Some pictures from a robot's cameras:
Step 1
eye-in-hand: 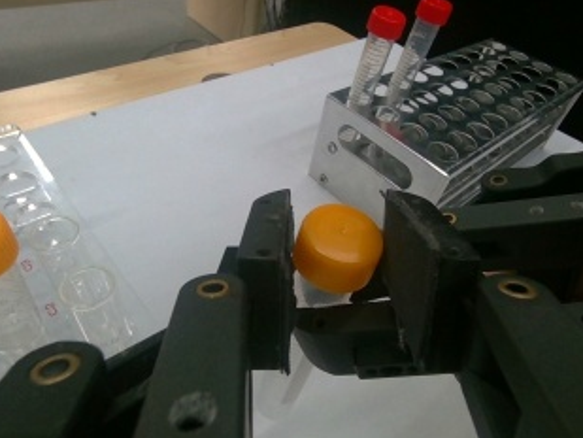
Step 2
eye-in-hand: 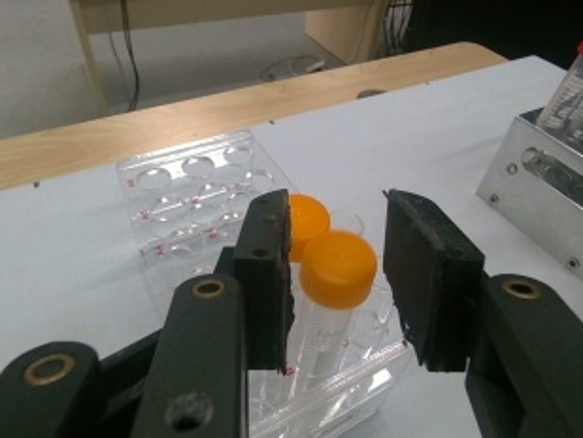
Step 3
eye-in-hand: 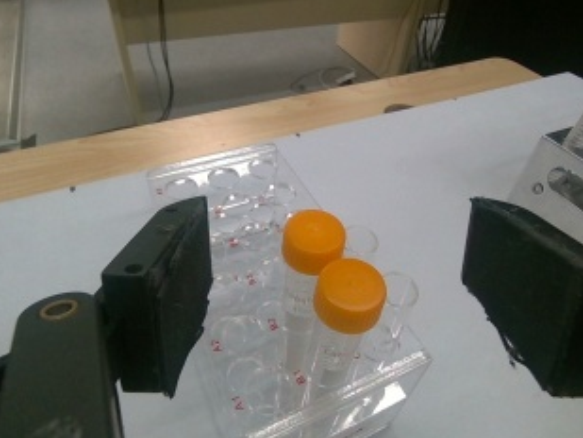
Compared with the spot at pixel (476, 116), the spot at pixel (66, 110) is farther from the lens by 126.5 centimetres.
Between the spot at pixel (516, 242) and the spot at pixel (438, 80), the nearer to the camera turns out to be the spot at pixel (516, 242).
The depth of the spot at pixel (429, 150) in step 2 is 37.2 centimetres.
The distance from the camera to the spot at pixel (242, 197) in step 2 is 21.0 centimetres.
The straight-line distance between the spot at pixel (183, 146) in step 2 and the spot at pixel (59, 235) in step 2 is 11.5 centimetres.
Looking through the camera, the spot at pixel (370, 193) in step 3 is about 33.6 centimetres away.
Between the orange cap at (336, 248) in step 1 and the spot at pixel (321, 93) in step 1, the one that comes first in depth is the orange cap at (336, 248) in step 1.
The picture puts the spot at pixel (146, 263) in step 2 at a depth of 26.2 centimetres.
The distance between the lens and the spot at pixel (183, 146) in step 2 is 23.1 centimetres.
